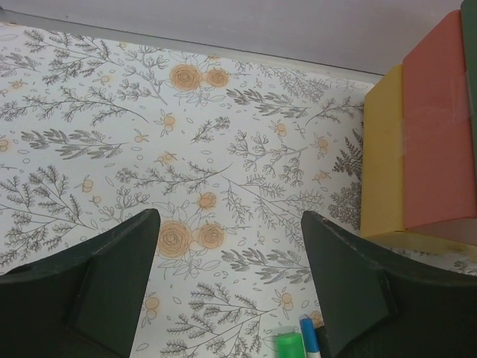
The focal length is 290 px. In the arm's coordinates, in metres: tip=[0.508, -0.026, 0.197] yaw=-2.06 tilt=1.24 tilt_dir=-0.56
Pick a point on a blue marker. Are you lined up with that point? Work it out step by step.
Blue marker: pixel (310, 339)
Going straight down, the gripper lands at: (201, 255)
Gap right in the picture ≈ 0.114 m
Gap up in the picture ≈ -0.082 m
Picture right, in the arm's axes = (cos(yaw), sin(yaw)) = (cos(-2.06), sin(-2.06)) = (-0.470, -0.883)
Picture up, in the arm's axes = (-sin(yaw), cos(yaw)) = (0.883, -0.470)
Move = gap right × picture right + gap up × picture up = 0.114 × (-0.470, -0.883) + (-0.082) × (0.883, -0.470) = (-0.126, -0.062) m
New position = tip + move = (0.508, -0.026) + (-0.126, -0.062) = (0.382, -0.088) m
Distance to move = √((-0.126)² + (-0.062)²) = 0.140 m
Lined up (within 0.02 m)? 0.140 ≥ 0.02, so no
